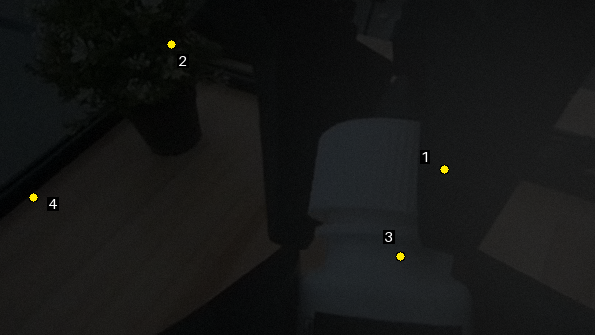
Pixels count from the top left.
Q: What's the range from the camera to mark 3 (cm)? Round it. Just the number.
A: 8
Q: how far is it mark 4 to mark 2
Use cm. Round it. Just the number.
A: 25
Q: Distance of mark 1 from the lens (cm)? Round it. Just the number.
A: 8
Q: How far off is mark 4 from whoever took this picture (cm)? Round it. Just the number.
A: 55
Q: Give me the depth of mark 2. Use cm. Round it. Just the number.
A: 46
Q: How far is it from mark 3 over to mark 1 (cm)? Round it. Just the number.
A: 2
